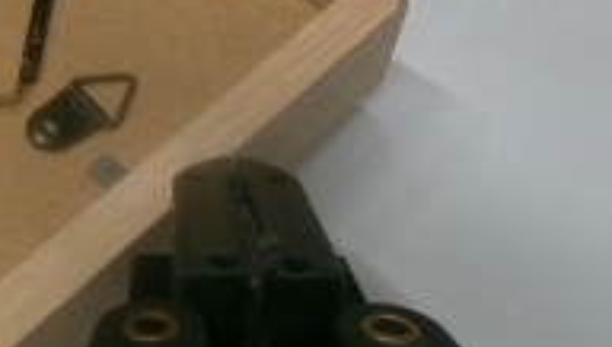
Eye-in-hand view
<question>Of point [109, 224] and point [521, 208], which sits deeper in the scene?</question>
<answer>Point [521, 208]</answer>
<question>Tell me how far into the scene point [46, 179] sits, measured from the camera. (Unit: m)</question>
<answer>~0.100 m</answer>
<question>What distance separates point [517, 106] from point [36, 90], in m?</question>
<answer>~0.097 m</answer>
